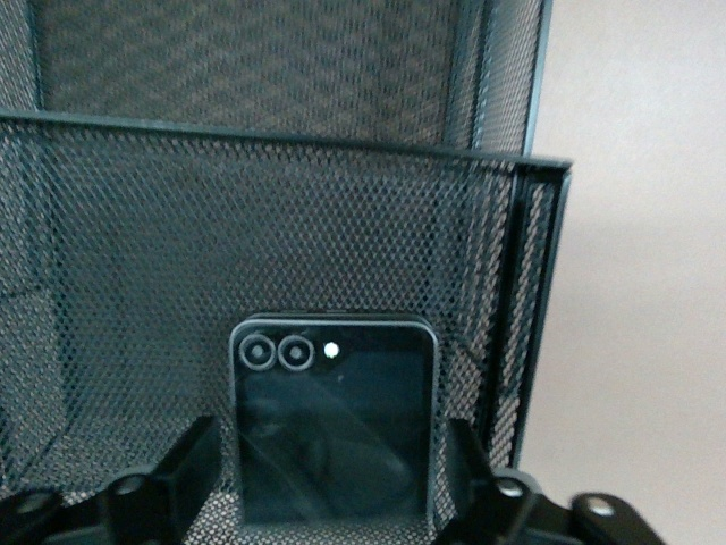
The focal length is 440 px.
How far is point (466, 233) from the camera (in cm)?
21.4
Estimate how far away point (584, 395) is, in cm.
32.7
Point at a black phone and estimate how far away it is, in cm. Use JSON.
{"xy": [334, 396], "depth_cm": 15.6}
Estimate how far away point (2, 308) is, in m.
0.23
